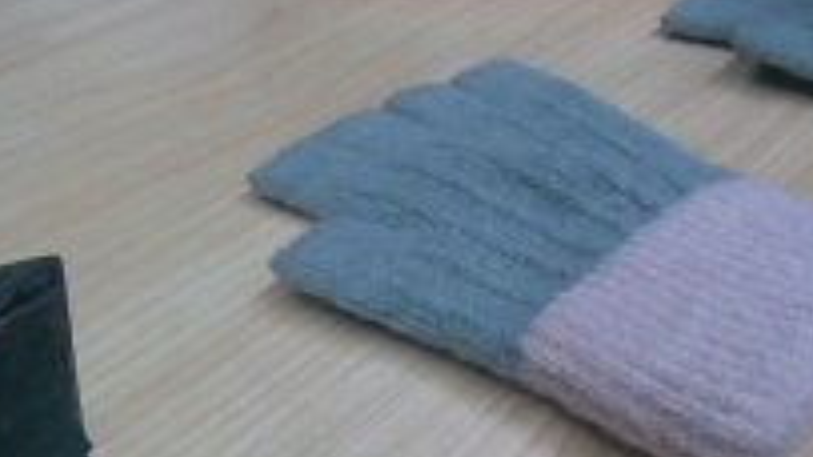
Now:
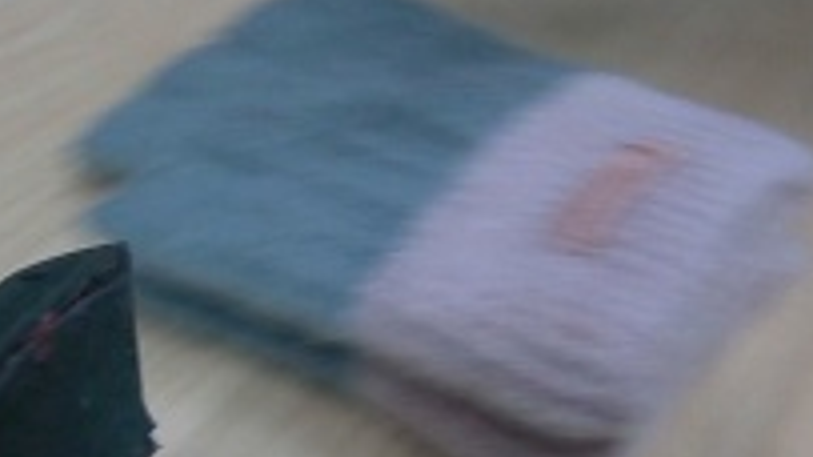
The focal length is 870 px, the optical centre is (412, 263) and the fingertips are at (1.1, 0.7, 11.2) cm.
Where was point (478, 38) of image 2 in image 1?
[627, 130]
